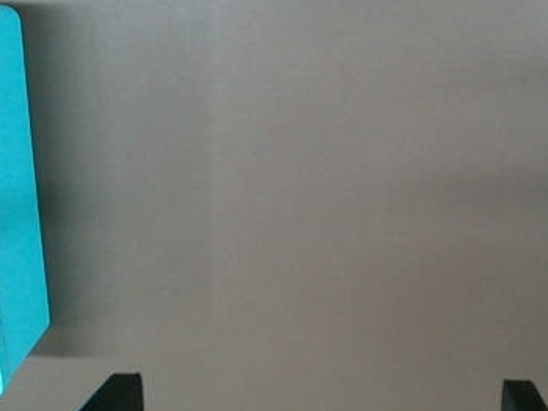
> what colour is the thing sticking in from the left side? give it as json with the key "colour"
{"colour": "teal"}
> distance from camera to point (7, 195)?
531 mm.
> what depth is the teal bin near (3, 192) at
525 mm.
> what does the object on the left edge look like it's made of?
plastic or foam, hard to tell
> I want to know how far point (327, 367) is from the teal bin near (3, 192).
327 mm.
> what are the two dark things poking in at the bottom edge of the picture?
the gripper's fingertips
